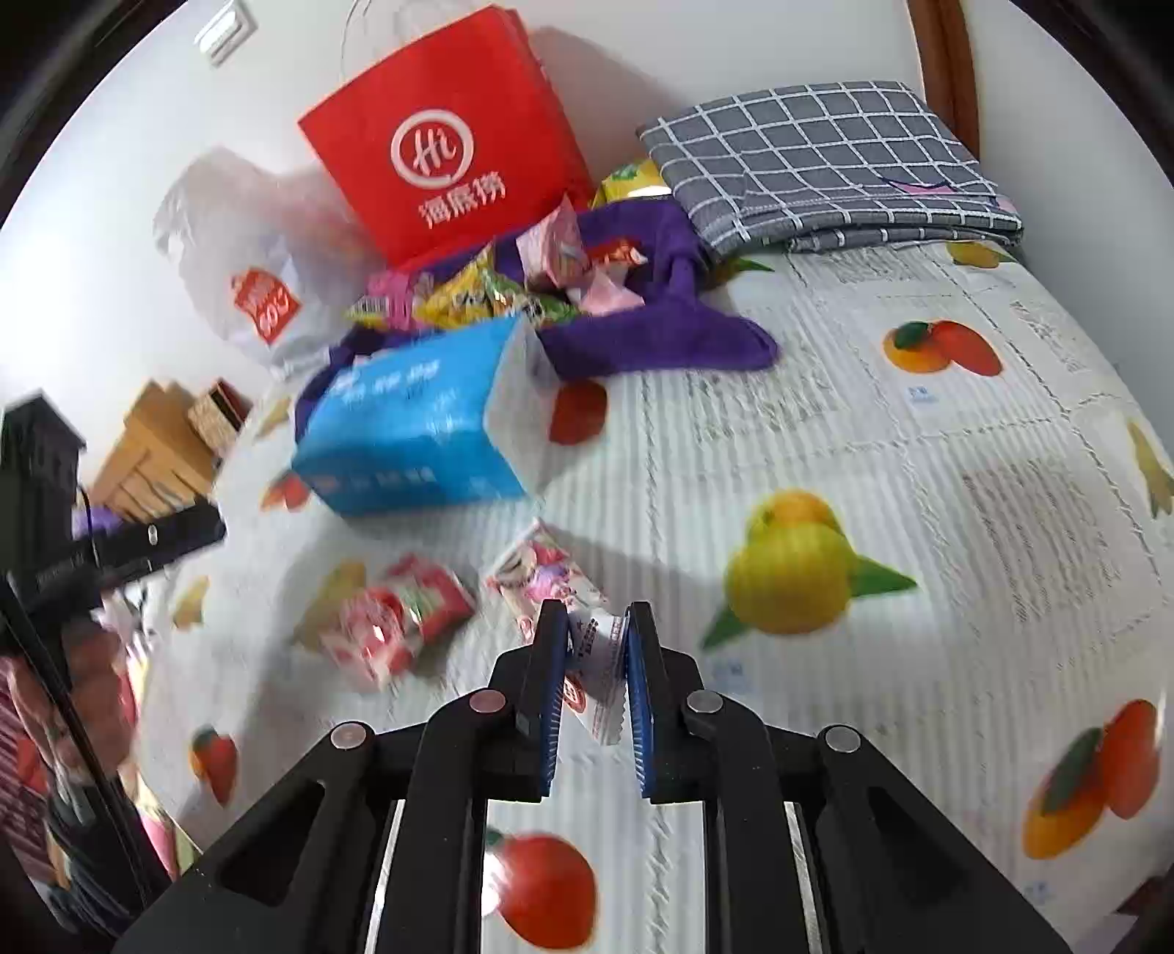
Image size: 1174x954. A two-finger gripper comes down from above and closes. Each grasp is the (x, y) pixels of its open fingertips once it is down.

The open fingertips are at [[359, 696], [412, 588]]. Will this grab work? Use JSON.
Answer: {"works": false, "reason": "finger_hits_object"}

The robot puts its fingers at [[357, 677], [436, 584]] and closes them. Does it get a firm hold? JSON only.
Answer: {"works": false, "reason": "too_narrow"}

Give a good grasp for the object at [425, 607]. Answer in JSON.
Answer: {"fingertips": [[368, 577], [435, 697]]}

